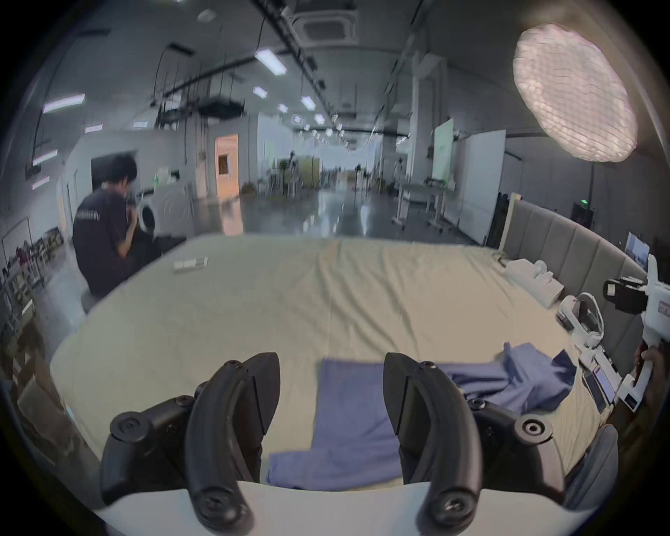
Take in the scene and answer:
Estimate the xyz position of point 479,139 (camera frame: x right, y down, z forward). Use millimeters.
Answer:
(2378, -2131, 2212)

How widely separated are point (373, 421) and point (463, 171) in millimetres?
4162

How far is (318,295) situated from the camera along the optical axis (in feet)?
1.85

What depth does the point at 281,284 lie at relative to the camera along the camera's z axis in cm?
61.0

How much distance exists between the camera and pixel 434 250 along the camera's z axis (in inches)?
36.76

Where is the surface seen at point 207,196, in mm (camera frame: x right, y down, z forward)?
(-4822, -2725, 6181)

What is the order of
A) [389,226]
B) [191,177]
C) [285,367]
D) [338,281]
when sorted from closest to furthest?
1. [285,367]
2. [338,281]
3. [389,226]
4. [191,177]

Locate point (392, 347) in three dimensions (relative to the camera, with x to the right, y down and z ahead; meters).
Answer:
(0.124, 0.172, 0.400)

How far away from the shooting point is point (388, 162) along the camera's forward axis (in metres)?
6.31

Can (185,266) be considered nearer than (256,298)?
No

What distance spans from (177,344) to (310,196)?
5805mm

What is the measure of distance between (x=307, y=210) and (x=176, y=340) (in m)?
4.06

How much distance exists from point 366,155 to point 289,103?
3.62 m

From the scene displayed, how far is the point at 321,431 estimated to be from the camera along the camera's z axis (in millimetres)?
240

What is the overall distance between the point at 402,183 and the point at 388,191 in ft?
12.87

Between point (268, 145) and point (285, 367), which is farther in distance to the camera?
point (268, 145)

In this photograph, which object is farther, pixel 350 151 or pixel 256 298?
pixel 350 151

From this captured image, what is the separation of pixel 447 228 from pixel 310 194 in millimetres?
4149

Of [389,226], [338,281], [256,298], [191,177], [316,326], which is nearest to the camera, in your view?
[316,326]

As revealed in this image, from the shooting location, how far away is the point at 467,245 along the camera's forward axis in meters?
2.59

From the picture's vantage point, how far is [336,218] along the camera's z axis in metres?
3.57

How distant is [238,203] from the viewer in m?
5.04

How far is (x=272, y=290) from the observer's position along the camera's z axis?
1.891 feet
